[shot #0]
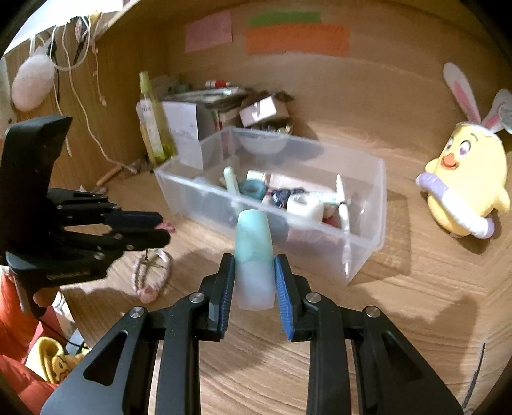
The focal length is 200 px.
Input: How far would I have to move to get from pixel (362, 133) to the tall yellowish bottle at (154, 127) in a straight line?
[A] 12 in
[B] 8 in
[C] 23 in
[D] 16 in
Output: D
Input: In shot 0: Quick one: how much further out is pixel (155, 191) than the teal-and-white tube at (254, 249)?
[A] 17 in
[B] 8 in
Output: B
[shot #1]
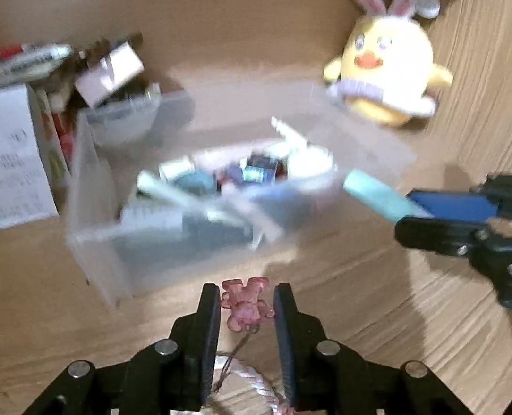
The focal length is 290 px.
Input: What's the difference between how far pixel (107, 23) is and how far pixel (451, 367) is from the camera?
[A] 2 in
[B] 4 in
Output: B
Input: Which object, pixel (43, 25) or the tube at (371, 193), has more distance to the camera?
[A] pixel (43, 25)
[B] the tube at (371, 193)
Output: A
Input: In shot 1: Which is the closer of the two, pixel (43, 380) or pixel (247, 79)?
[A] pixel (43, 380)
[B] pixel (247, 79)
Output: A
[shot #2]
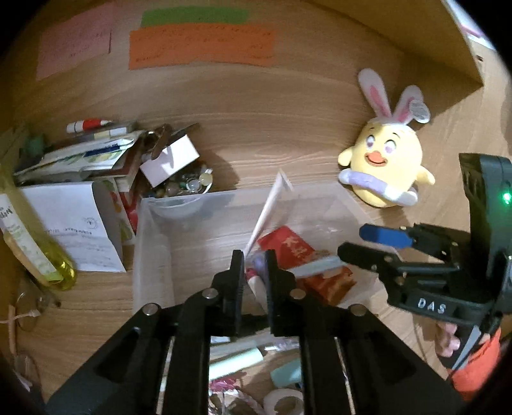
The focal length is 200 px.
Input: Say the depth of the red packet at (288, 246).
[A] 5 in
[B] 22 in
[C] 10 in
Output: C
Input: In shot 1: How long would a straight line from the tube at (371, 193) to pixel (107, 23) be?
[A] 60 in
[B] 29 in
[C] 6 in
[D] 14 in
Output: D
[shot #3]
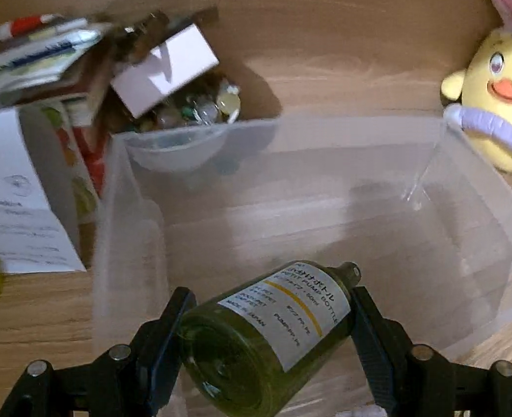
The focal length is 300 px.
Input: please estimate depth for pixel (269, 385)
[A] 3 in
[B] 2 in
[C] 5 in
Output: A
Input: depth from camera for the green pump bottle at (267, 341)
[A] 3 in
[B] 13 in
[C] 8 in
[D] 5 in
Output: A
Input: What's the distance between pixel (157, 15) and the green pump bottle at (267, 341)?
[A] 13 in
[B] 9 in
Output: B
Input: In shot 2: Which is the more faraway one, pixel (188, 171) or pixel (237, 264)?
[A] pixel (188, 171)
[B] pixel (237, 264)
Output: A
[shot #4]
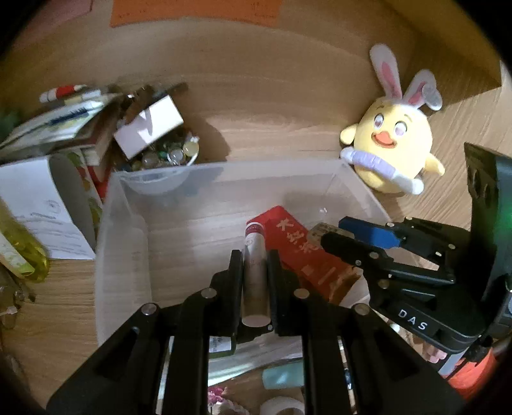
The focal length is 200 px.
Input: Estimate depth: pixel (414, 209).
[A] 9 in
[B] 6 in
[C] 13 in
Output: C
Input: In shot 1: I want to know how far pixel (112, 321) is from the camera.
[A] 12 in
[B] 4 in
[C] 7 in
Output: C
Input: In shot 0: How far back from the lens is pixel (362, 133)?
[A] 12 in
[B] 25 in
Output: A
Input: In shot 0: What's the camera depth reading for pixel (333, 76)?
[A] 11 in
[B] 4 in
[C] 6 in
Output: A
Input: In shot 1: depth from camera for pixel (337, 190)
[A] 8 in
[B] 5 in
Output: A
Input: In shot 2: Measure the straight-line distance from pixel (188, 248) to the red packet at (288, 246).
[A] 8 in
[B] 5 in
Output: B
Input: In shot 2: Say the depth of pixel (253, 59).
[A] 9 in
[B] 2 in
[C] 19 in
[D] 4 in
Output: A
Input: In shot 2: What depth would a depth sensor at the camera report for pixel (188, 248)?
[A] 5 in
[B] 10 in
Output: B
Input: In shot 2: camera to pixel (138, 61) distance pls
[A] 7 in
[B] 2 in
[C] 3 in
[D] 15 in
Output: A
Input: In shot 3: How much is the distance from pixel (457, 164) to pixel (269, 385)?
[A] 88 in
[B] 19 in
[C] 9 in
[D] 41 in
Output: C
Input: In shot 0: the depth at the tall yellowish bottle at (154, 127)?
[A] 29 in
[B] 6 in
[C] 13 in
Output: C
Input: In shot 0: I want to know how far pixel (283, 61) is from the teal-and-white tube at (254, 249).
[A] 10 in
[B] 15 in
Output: B
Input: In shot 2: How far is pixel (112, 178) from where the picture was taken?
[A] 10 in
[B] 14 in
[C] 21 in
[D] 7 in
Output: D
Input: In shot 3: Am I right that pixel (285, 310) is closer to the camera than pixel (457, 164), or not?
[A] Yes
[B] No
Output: A
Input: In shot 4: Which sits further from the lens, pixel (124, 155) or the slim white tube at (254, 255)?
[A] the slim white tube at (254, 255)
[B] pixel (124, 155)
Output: B
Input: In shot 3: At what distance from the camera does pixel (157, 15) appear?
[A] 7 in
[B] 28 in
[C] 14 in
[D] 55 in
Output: A
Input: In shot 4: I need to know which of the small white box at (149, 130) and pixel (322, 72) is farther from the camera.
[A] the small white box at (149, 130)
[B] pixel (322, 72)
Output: B
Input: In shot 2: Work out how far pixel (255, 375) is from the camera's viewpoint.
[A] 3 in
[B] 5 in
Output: B
